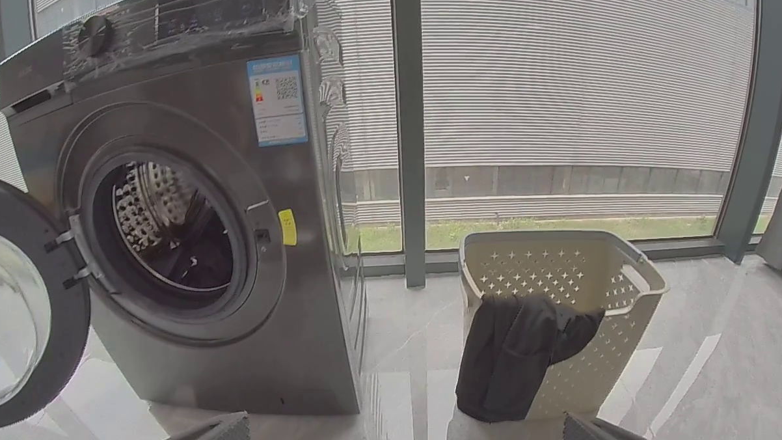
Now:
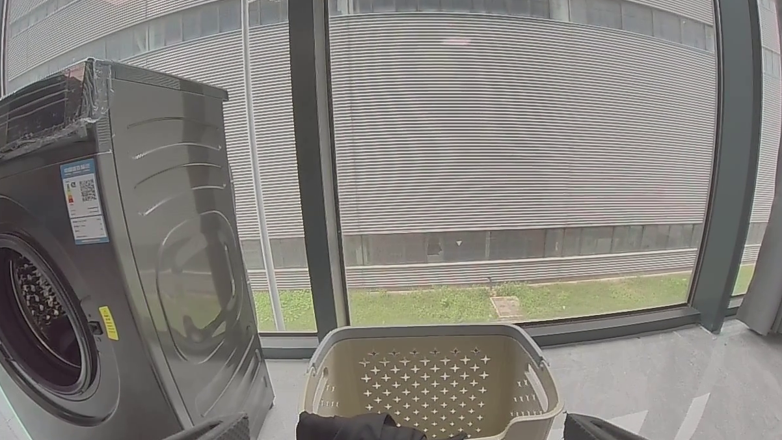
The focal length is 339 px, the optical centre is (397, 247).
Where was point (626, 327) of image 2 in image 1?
[663, 250]
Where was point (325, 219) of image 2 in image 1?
[423, 138]
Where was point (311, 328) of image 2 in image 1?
[390, 246]
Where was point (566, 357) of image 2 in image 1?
hidden
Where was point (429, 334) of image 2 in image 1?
[541, 238]
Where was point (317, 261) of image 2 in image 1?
[411, 178]
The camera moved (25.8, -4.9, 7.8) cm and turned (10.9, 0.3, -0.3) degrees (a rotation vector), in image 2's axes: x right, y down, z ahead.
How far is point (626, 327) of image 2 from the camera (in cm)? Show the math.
Same point in image 1: (663, 250)
Lens distortion: too large to triangulate
Depth ≈ 110.3 cm
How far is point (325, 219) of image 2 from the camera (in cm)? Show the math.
Same point in image 1: (423, 138)
Lens distortion: small
Without the rotation = (423, 138) rotated by (-10.9, -0.3, 0.3) degrees = (421, 206)
Disparity in x = 421 - 325 = 96 px
Pixels from centre = 421 - 397 = 24 px
Depth = (focal length × move right - pixels from centre × move ahead) / disparity = (339 × 25.8 - 24 × 7.8) / 96 = (8746.2 - 187.2) / 96 = 8559 / 96 = 89.2 cm
